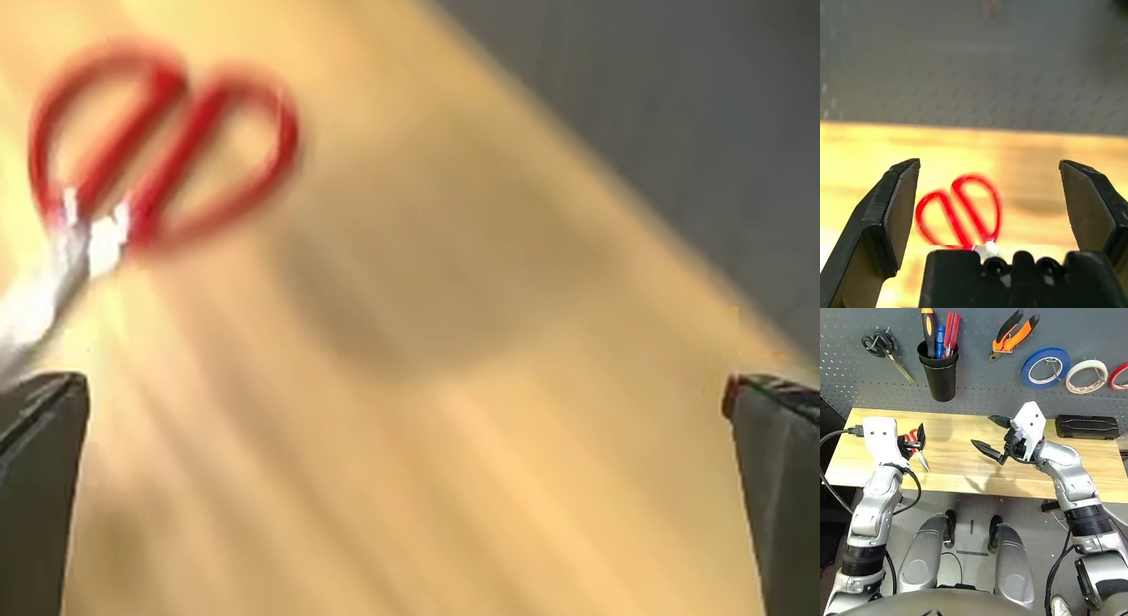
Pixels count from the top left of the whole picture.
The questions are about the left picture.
### Between the scissors at (144, 169) and the spot at (560, 378), how far is it?
Roughly 158 millimetres.

### Between the spot at (669, 293) and the spot at (644, 277), how far is it?
Roughly 10 millimetres.

### Between the spot at (281, 353) and the spot at (388, 274), how far is it?
Roughly 46 millimetres.

### Between the spot at (369, 282) and the spot at (80, 366), how far is it?
Roughly 93 millimetres.

### Estimate how far from the lens the scissors at (144, 169) is.
Roughly 377 millimetres.

